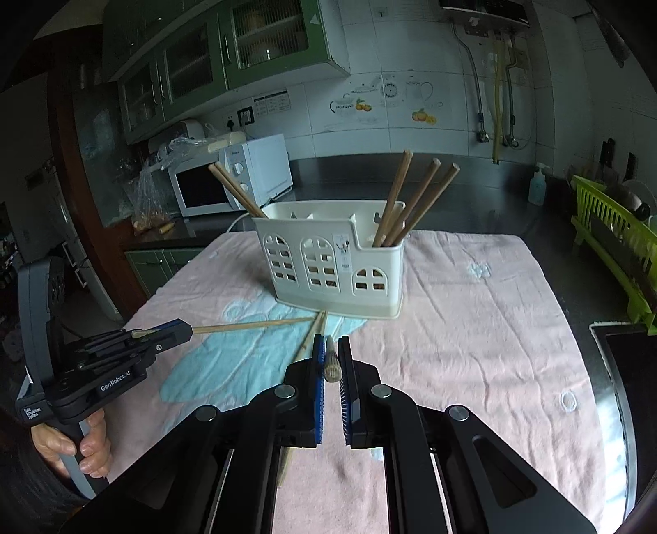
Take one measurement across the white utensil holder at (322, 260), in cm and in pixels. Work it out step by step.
Actual span: about 15.1 cm
Edges: (328, 201), (328, 310)
Apparent span = 310 - 201 = 109 px
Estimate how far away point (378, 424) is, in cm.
6.9
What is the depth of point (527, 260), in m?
0.380
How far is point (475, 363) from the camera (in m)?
0.244
